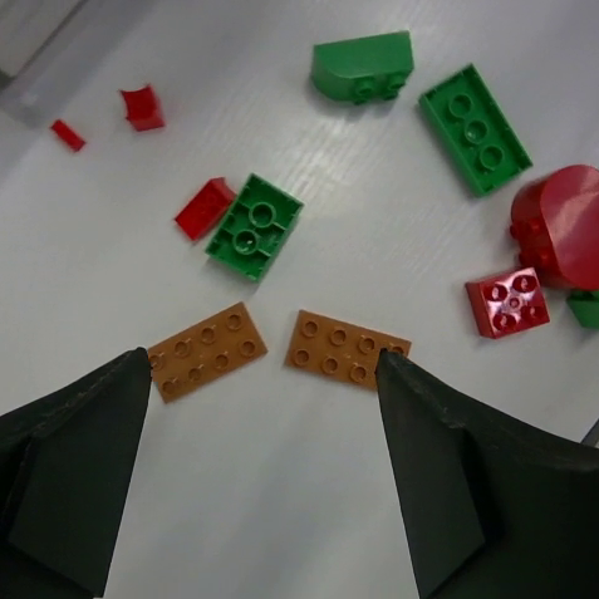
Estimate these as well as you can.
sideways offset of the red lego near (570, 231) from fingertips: right 6 in
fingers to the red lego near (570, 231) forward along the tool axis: 4 in
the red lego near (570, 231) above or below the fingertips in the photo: above
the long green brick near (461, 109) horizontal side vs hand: right
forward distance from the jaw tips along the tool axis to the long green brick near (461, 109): 7 in
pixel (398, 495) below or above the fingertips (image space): below
